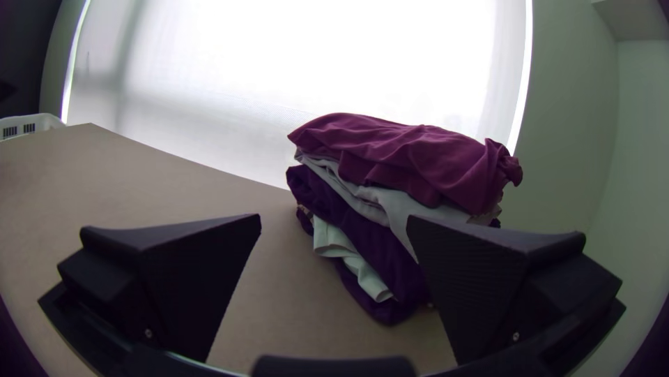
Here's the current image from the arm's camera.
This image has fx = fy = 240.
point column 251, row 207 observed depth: 0.431 metres
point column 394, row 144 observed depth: 0.279 metres
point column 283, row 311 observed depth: 0.215 metres
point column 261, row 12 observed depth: 0.563 metres
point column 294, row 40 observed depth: 0.586 metres
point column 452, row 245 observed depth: 0.068 metres
